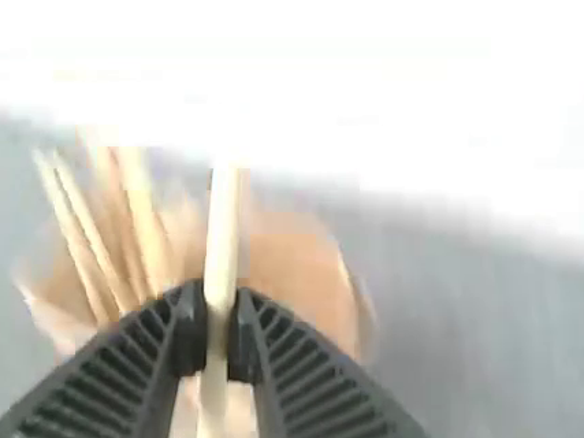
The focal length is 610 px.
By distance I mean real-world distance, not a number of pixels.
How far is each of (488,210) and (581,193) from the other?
7.0 centimetres

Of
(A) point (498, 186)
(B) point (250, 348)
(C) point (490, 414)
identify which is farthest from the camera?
(A) point (498, 186)

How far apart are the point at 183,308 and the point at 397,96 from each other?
1.265 ft

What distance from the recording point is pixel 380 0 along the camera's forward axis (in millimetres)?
425

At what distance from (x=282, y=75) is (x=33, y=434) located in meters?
0.433

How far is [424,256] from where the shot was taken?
51.0 centimetres

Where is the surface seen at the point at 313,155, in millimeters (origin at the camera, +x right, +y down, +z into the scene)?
(19, -56, 538)

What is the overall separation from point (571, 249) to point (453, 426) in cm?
19.0

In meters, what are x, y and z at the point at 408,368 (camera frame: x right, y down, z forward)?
(0.081, 0.104, 0.441)

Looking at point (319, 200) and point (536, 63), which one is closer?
point (536, 63)

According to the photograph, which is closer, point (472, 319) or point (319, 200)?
point (472, 319)

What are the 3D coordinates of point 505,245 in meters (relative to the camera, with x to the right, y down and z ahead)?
(0.174, 0.021, 0.516)

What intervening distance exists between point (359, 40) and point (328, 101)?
0.200 ft

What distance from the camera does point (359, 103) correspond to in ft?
1.598

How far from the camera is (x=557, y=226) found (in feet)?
1.657

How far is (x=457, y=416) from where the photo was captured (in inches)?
16.36

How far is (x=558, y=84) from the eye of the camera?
0.424 metres

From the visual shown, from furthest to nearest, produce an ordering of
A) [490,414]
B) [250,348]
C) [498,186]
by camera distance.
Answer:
[498,186] > [490,414] > [250,348]

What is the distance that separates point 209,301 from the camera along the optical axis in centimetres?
12.7

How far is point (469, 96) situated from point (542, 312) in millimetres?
169

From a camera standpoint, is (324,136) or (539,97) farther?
(324,136)

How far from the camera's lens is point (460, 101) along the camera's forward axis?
18.01 inches

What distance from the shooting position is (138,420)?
0.294 feet
